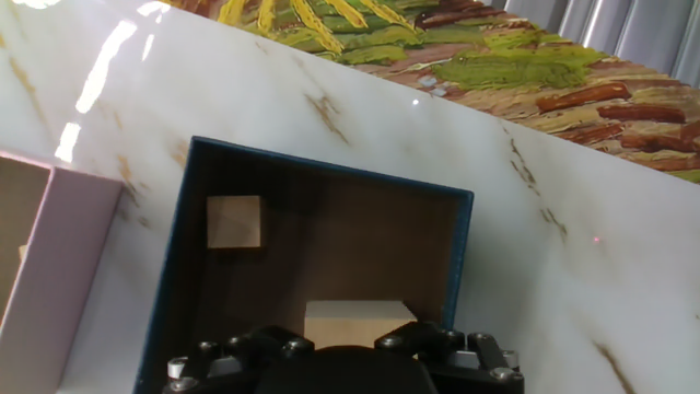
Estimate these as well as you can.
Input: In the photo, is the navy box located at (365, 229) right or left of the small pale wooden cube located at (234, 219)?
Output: right
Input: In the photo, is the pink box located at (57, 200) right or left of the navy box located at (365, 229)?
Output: left
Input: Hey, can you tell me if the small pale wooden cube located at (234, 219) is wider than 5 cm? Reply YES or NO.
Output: NO
